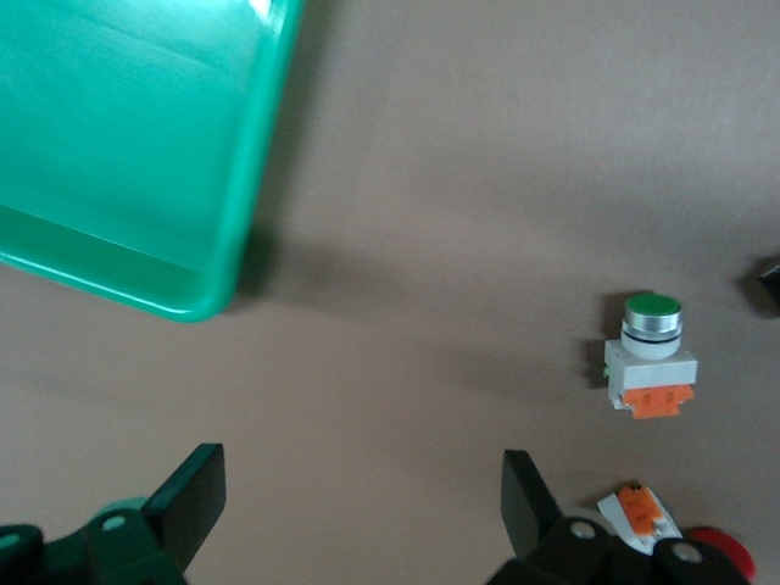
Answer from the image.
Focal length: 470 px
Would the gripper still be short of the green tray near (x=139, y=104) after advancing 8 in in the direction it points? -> no
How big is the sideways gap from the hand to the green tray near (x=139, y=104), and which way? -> 11.5 cm to the left or so.
